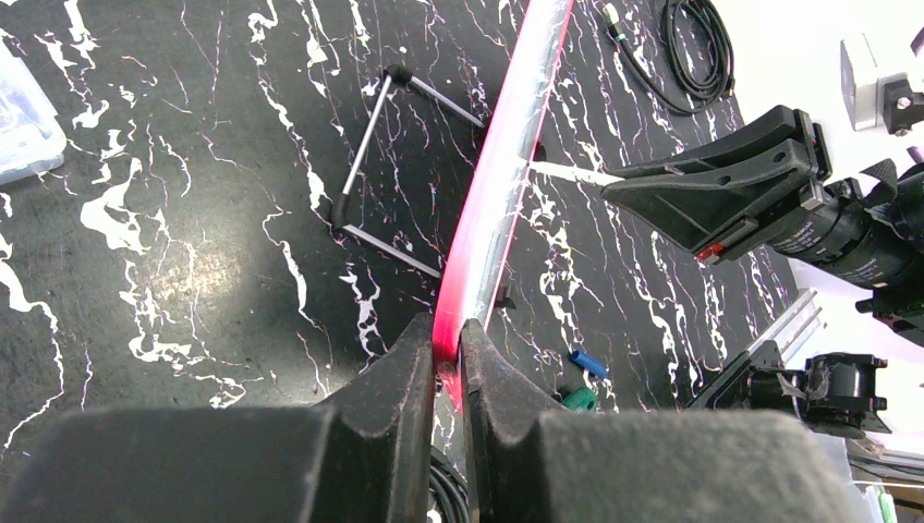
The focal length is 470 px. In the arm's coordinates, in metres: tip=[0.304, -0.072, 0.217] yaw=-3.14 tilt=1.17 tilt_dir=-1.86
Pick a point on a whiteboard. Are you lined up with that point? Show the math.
Whiteboard: pixel (512, 143)
Where the gripper would land if it went straight down: (281, 342)
Offset right in the image: about -0.003 m
Offset up in the image: about 0.045 m
Image right, in the arm's axes = (cos(yaw), sin(yaw)) = (cos(-3.14), sin(-3.14)) = (-1.000, -0.002)
Image up, in the arm's axes = (-sin(yaw), cos(yaw)) = (0.002, -1.000)
Move = offset right * image right + offset up * image up = -0.003 * (-1.000, -0.002) + 0.045 * (0.002, -1.000) = (0.003, -0.045) m
Goal = tip + move = (0.304, -0.072) + (0.003, -0.045) = (0.307, -0.117) m
Distance to move = sqrt(0.003^2 + (-0.045)^2) = 0.045 m
Lined up (within 0.02 m)? 0.045 >= 0.02, so no
